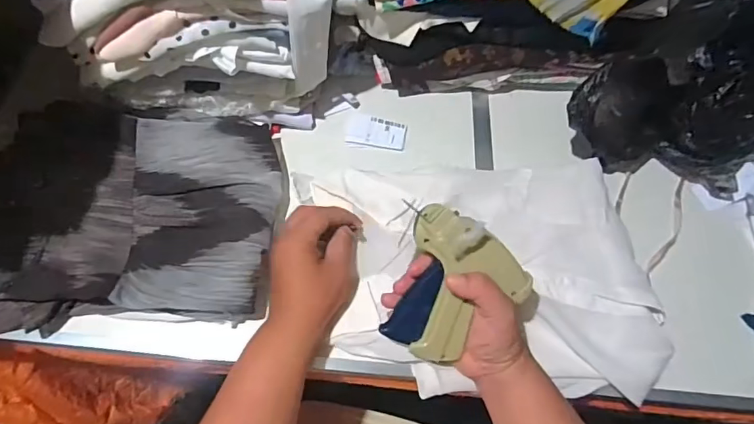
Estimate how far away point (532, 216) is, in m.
0.463
